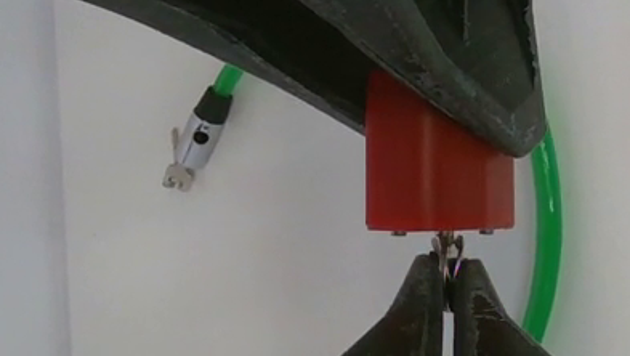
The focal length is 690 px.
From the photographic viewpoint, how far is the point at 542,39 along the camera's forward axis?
31.7 centimetres

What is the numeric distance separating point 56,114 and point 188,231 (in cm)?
22.2

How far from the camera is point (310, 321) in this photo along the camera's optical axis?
435 mm

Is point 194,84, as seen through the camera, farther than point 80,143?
No

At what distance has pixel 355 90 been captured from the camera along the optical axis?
0.133 metres

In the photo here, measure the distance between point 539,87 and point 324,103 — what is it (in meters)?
0.043

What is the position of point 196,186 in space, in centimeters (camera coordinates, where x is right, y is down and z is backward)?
(-8.1, 0.7, -52.2)

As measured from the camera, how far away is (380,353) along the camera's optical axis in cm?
9.2

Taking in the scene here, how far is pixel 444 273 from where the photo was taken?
13.0 centimetres

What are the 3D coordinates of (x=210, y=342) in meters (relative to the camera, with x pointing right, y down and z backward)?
(-0.071, 0.116, -0.509)

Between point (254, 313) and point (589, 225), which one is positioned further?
point (254, 313)

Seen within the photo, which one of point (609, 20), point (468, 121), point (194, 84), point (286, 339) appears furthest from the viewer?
point (194, 84)

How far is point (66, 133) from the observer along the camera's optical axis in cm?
66.2

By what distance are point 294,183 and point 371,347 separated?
35.1cm

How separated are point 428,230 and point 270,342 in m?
0.356

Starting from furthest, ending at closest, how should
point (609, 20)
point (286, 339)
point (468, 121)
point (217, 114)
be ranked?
point (217, 114), point (286, 339), point (609, 20), point (468, 121)

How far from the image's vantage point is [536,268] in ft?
1.021

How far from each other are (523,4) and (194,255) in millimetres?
425

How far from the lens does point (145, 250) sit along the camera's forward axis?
571 mm

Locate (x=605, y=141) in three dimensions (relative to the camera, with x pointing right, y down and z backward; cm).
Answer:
(13.1, -1.7, -29.4)

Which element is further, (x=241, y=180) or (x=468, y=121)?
(x=241, y=180)

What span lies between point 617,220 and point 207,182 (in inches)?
12.00

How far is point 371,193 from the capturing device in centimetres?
12.9
